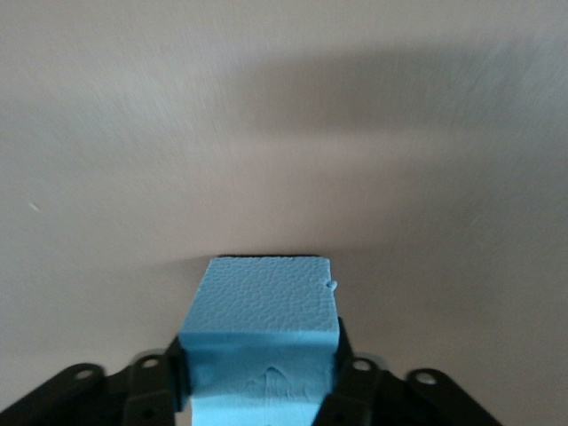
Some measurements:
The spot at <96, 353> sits 19.2 cm from the camera.
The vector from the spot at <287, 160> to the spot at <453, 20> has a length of 8.6 cm.
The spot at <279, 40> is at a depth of 14.0 cm.
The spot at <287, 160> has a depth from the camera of 15.5 cm.
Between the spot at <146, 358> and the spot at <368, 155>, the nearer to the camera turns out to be the spot at <146, 358>.
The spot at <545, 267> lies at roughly 16.5 cm from the camera.
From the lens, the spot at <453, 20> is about 13.5 cm away.
